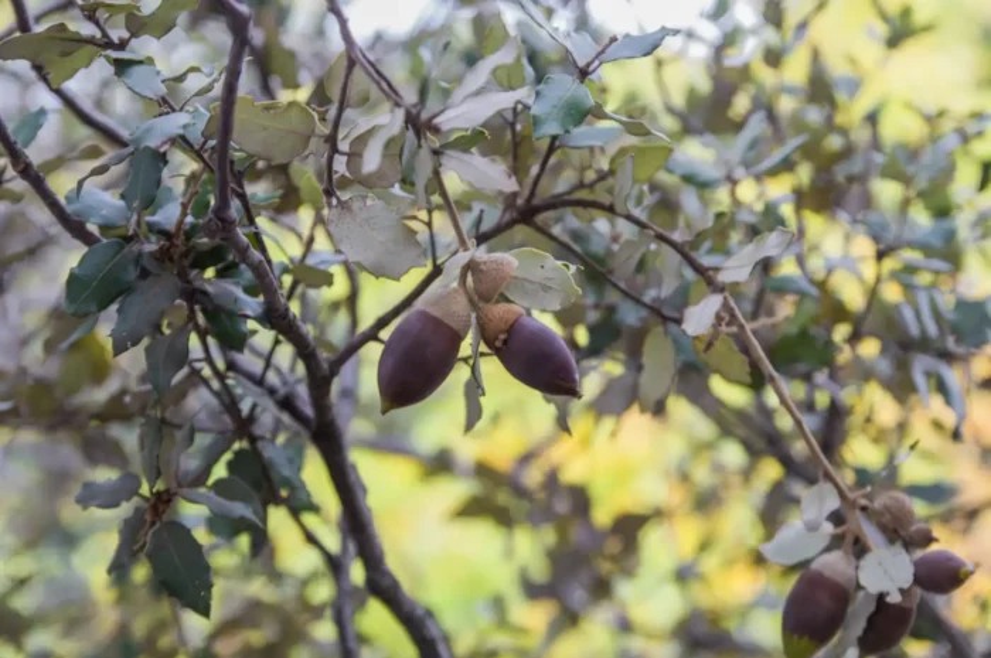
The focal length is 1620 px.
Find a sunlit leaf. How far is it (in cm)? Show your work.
Location: (268, 128)
Edges: (207, 120), (314, 133)
Size in the image = sqrt((314 - 207)^2 + (133 - 120)^2) = 108 px
Actual size ≈ 2.5 cm
Depth = focal length * actual size / size in the image = 1620 * 2.5 / 108 = 37.5 cm
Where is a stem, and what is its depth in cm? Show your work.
Location: (452, 211)
Edges: (433, 166), (467, 251)
Size in the image = sqrt((467 - 433)^2 + (251 - 166)^2) = 92 px
Actual size ≈ 2.1 cm
Depth = focal length * actual size / size in the image = 1620 * 2.1 / 92 = 37.0 cm
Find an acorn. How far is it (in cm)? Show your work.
Location: (424, 348)
Edges: (382, 413), (462, 290)
Size in the image = sqrt((462 - 382)^2 + (413 - 290)^2) = 147 px
Actual size ≈ 3.3 cm
Depth = focal length * actual size / size in the image = 1620 * 3.3 / 147 = 36.4 cm
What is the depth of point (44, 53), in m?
0.387
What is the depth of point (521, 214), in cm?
43.7
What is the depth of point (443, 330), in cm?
36.2
